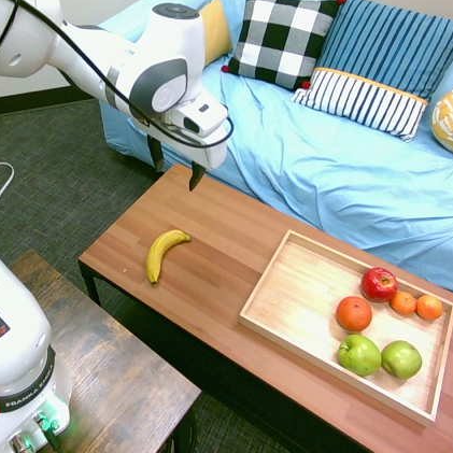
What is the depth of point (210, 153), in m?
0.74
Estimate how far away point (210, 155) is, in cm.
74.9
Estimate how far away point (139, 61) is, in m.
0.60
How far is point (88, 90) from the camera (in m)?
0.67
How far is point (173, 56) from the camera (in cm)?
61.8
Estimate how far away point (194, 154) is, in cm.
78.2
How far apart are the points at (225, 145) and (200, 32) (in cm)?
20.0
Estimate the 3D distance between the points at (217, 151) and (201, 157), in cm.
4.0
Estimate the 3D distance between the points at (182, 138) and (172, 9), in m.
0.22
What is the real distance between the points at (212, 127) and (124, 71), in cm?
18.0
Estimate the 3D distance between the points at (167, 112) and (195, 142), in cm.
13.7
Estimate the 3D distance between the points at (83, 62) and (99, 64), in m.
0.03
